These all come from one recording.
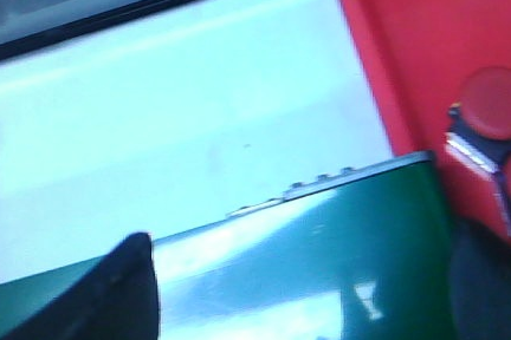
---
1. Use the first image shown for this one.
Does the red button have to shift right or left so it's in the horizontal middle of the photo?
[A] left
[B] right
A
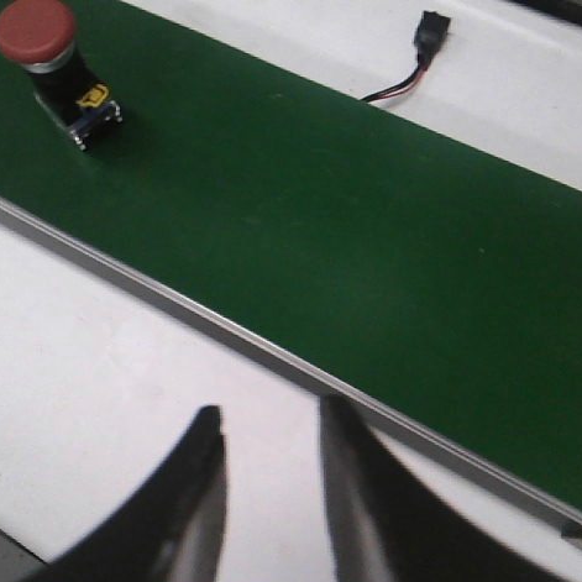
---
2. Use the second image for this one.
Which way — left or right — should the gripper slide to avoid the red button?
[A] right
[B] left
A
